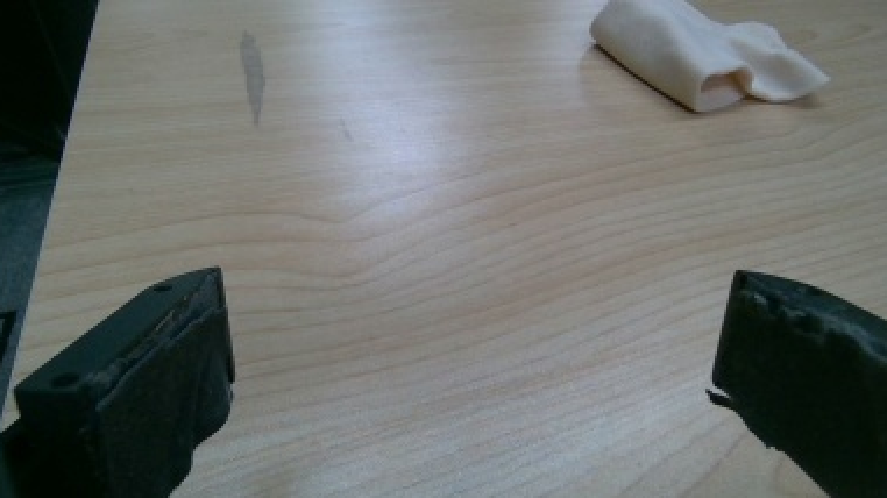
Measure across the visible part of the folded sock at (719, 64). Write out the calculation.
Physical size ≈ 11.2 cm
Edge pixels: (592, 28), (814, 92)
Size in pixels = √((814 - 592)² + (92 - 28)²) = 231 px
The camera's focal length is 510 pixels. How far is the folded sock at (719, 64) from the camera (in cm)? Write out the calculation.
Distance from the camera = focal length · physical size / size in pixels = 510 · 11.2 / 231 = 24.7 cm
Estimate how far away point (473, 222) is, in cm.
17.1
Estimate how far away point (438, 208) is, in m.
0.174
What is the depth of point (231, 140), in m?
0.191
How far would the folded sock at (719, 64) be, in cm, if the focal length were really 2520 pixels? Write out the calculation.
Distance from the camera = focal length · physical size / size in pixels = 2520 · 11.2 / 231 = 122.2 cm
